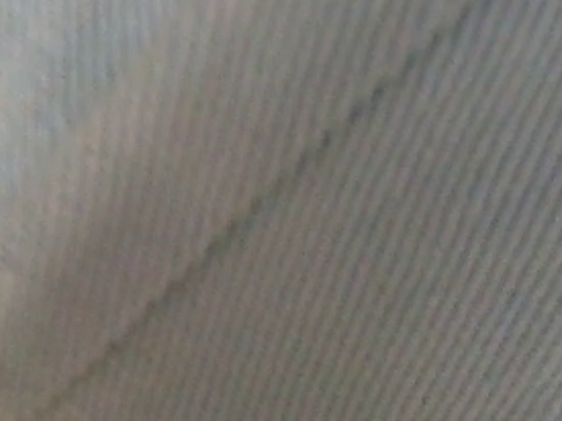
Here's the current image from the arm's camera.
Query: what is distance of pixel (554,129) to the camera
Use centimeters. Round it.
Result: 7 cm.
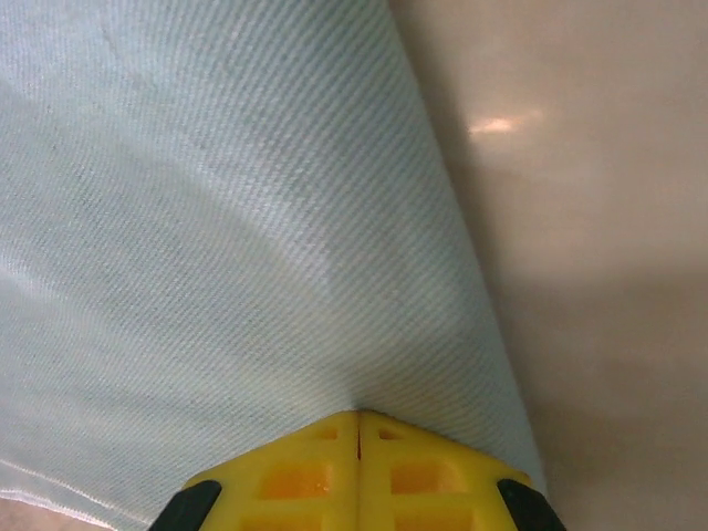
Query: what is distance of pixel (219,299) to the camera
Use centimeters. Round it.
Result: 10 cm.
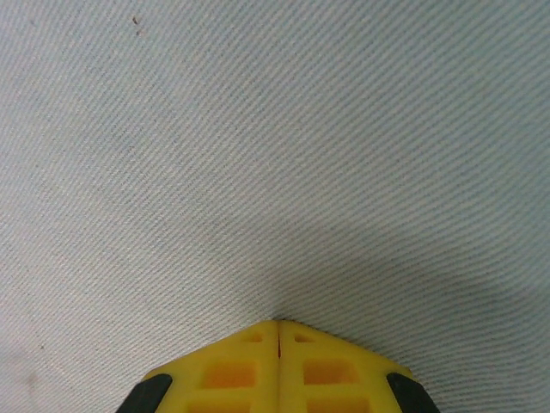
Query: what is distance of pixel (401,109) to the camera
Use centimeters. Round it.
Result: 7 cm.
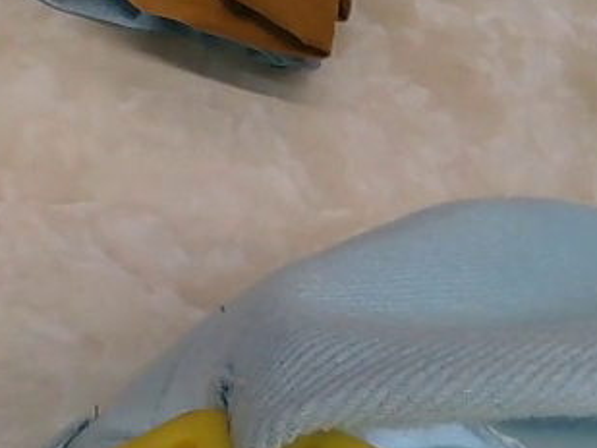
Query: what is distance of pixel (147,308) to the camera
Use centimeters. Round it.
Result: 35 cm.
